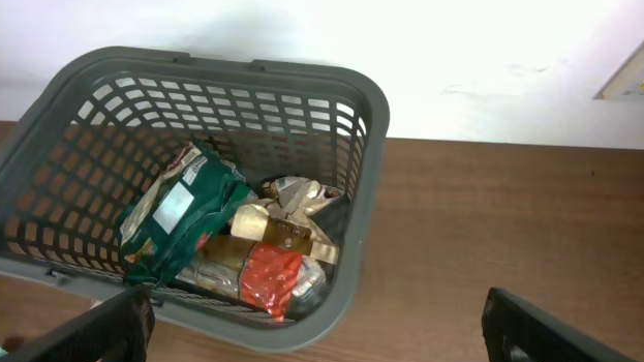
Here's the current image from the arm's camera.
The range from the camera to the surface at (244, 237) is 45cm.
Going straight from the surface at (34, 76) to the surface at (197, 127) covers 39cm.
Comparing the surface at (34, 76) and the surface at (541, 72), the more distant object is the surface at (34, 76).
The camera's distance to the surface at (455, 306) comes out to 52cm.
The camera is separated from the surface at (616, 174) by 60cm.
